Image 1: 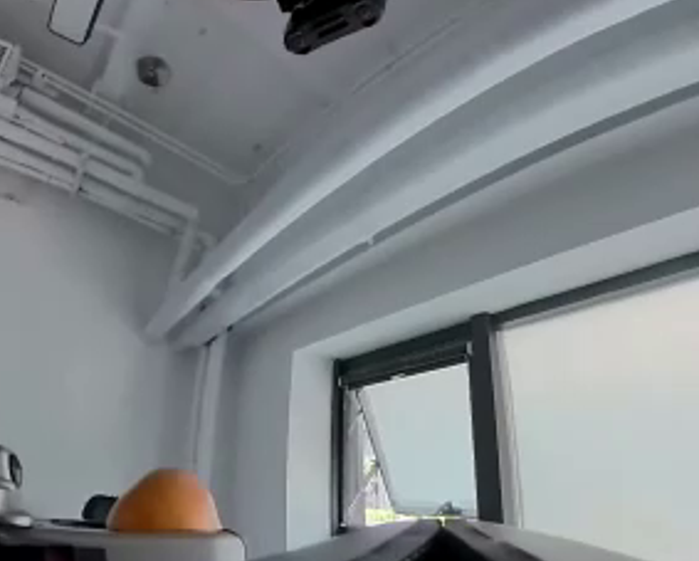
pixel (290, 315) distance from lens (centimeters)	195
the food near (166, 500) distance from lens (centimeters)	17
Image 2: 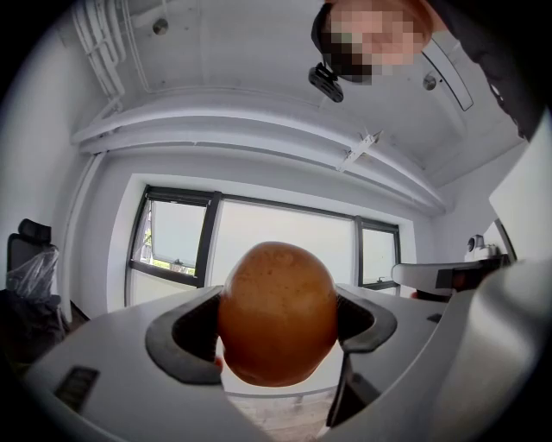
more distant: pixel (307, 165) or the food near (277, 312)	pixel (307, 165)
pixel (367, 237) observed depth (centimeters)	149
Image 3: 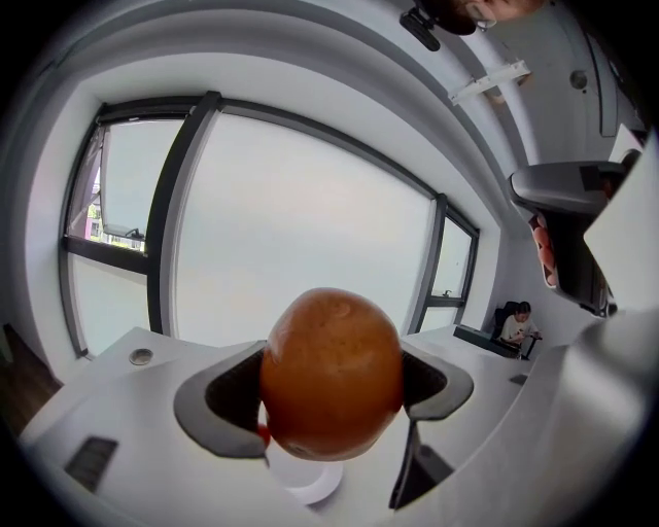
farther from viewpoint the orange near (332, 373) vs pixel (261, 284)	pixel (261, 284)
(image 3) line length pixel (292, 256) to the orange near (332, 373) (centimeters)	74
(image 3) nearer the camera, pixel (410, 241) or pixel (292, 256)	pixel (292, 256)
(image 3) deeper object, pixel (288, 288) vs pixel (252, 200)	pixel (288, 288)
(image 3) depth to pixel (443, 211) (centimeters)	104
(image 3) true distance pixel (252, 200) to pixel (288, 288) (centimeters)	47
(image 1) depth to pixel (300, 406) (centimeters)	173
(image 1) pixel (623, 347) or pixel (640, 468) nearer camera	pixel (640, 468)
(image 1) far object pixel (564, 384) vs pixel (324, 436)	pixel (324, 436)
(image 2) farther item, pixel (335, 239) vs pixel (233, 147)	pixel (335, 239)
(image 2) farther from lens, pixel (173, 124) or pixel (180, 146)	pixel (180, 146)
